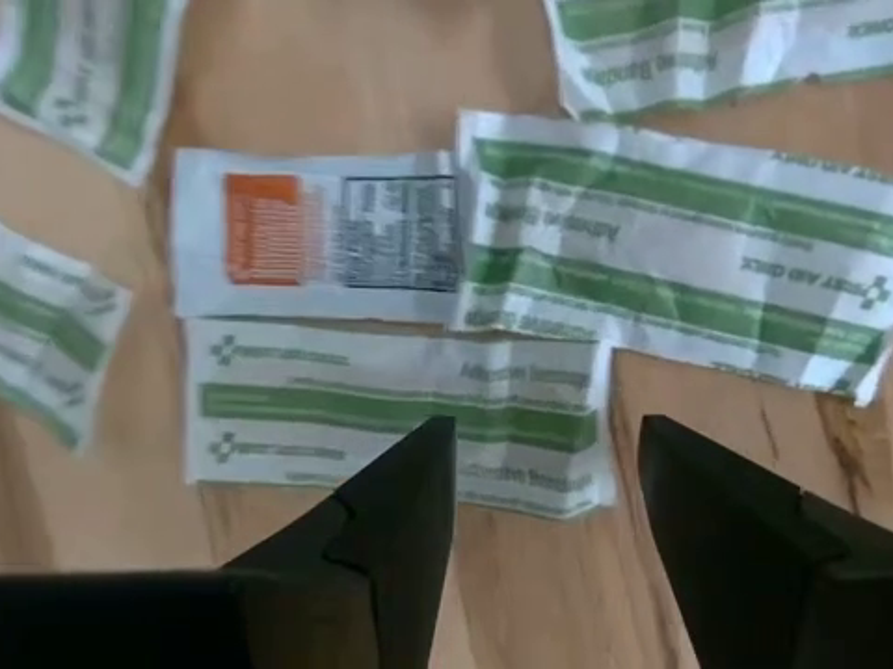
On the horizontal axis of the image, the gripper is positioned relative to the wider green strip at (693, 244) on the left.
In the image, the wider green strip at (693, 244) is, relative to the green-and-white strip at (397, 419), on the right.
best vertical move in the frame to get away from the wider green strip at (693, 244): down
